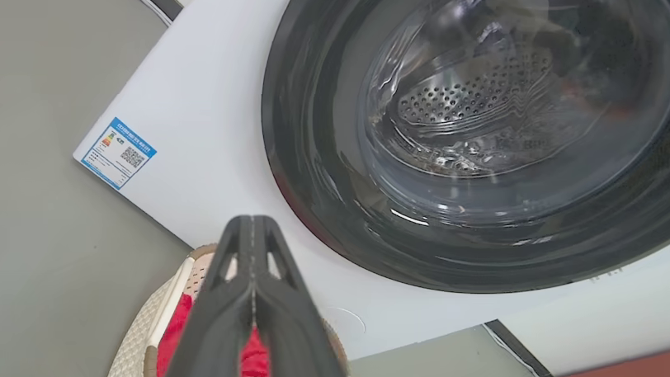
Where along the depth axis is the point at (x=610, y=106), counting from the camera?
46.2cm
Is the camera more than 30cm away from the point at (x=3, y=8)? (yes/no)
yes
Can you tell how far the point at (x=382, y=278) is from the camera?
59.5cm
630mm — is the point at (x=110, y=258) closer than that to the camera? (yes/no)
yes
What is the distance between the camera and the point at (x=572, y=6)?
39.7cm
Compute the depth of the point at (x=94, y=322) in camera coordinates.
44.6cm
